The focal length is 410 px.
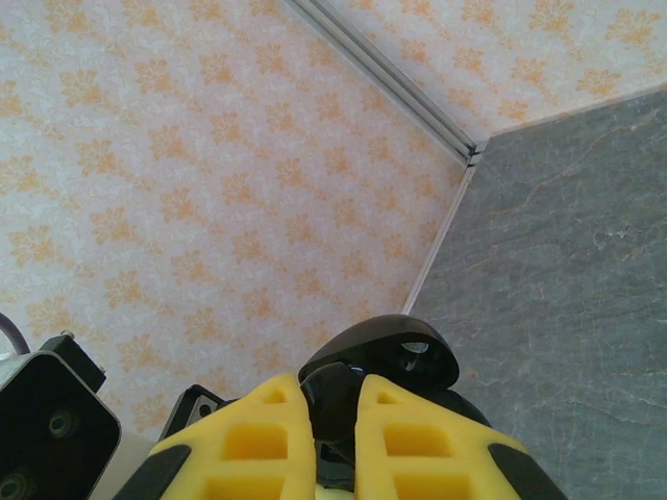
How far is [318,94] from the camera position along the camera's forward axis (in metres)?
0.712

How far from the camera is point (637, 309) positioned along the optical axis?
41.2cm

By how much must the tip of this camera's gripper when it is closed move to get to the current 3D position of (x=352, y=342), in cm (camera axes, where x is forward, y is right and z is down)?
(1.2, 0.4, -1.0)

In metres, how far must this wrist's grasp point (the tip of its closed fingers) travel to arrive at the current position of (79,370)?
0.097

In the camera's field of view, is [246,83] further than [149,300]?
Yes

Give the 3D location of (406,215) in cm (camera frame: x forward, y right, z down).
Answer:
(80.3, 13.6, -6.2)

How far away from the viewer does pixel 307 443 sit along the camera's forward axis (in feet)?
0.212

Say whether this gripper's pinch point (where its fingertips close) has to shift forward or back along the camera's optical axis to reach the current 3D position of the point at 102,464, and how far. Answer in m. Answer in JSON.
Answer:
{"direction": "forward", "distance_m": 0.029}

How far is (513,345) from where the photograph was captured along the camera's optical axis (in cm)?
50.6

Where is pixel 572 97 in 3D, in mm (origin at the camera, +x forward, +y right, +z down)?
(618, 359, -228)

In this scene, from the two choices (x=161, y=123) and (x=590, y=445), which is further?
(x=161, y=123)

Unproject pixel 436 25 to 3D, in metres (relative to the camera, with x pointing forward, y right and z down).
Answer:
(0.624, 0.152, -0.341)

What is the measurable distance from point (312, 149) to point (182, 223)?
0.250 m

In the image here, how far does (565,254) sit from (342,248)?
0.360m

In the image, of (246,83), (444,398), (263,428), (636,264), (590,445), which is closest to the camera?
(263,428)

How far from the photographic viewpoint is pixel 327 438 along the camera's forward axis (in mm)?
86

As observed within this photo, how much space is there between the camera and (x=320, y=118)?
0.714m

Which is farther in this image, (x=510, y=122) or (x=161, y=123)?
(x=510, y=122)

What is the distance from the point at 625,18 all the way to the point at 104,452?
0.643 meters

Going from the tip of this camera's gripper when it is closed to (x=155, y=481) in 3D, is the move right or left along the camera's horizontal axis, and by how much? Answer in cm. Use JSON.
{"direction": "left", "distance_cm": 2.5}

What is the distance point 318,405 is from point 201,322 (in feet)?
1.933

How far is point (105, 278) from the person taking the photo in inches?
22.33

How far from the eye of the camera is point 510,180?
66.8 centimetres

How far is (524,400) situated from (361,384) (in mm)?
448

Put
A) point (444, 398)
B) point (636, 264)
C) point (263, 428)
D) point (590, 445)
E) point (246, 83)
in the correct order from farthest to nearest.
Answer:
point (246, 83) > point (636, 264) > point (590, 445) > point (444, 398) > point (263, 428)

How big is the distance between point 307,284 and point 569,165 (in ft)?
1.464

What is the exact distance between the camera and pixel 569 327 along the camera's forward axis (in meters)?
0.459
